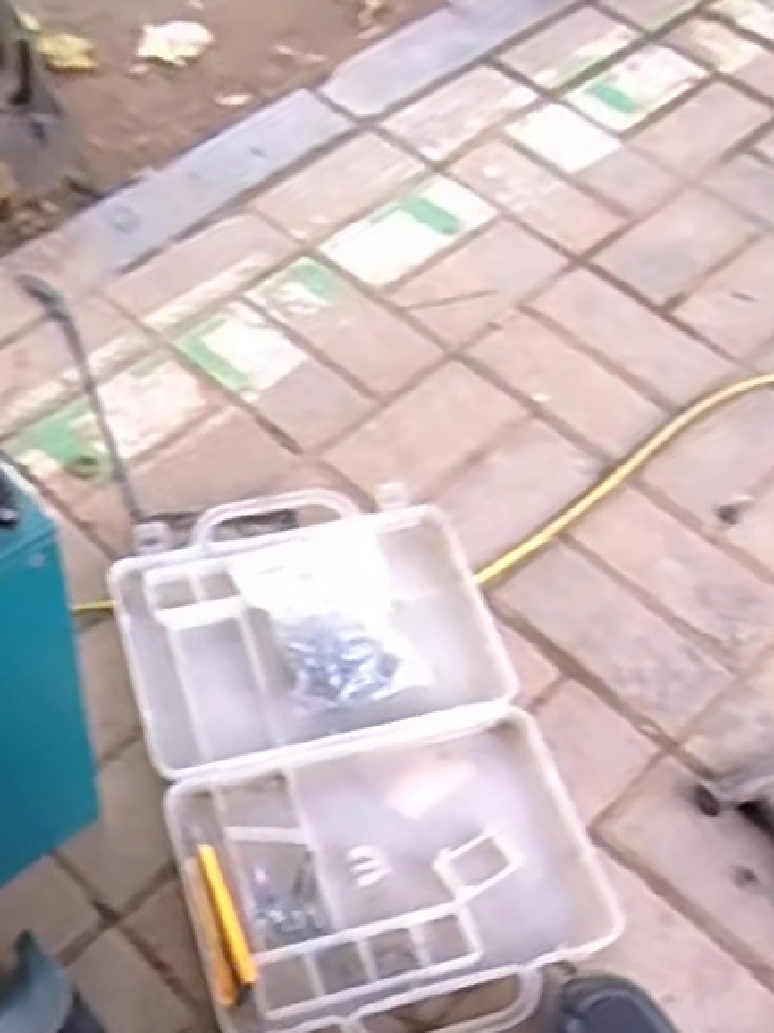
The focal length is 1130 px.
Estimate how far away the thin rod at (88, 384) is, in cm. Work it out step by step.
Edges: (35, 276), (148, 521)
Physical size: about 24.6 cm
Apparent size = sqrt((148 - 35)^2 + (521 - 276)^2) = 270 px
Distance = focal length * physical size / apparent size = 1130 * 24.6 / 270 = 103.0 cm
